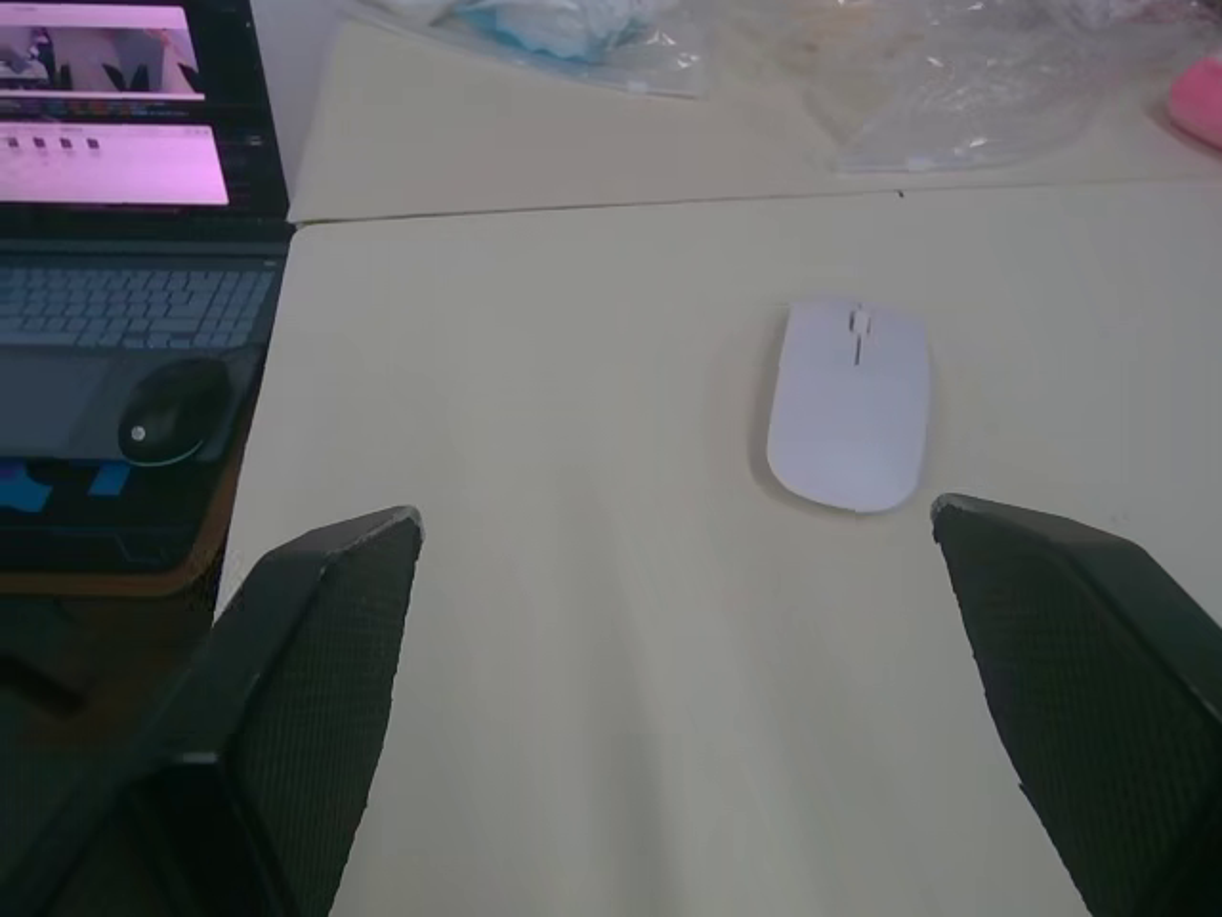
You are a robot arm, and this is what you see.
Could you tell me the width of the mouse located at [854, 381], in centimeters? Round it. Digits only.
6
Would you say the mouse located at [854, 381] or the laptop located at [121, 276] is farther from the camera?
laptop
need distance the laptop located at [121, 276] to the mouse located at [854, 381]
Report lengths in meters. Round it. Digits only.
0.63
